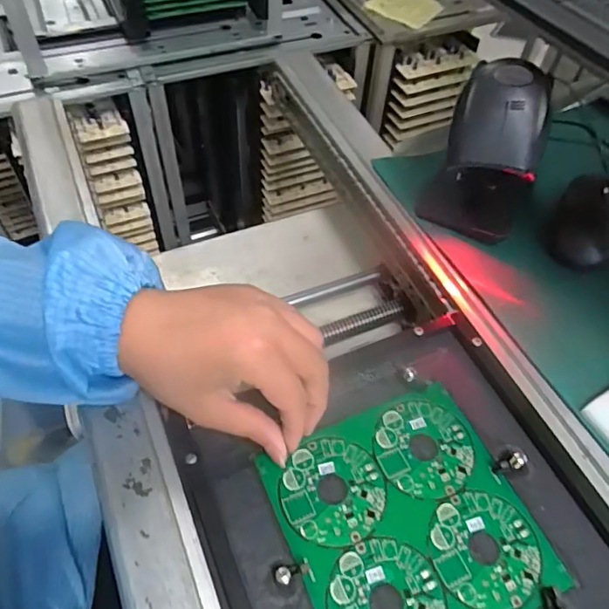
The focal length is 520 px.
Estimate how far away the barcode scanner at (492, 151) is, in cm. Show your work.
Endpoints: (528, 61), (459, 234)
Actual size ~ 15.0 cm
Size in pixels = sqrt((528 - 459)**2 + (234 - 61)**2) = 186 px
Distance from the camera = focal length * actual size / size in pixels = 520 * 15.0 / 186 = 41.9 cm
